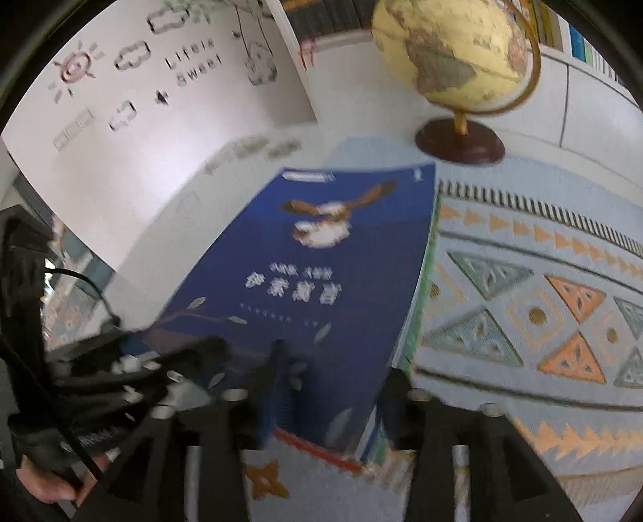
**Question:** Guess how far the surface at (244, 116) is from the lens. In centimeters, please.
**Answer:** 142 centimeters

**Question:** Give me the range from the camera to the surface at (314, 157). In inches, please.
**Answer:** 14 inches

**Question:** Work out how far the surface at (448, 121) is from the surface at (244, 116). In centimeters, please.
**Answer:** 168 centimeters

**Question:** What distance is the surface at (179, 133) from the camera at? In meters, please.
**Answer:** 1.07 meters

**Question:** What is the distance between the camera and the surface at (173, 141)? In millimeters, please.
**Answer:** 1058 millimeters

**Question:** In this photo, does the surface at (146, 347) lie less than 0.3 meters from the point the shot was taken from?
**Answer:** Yes

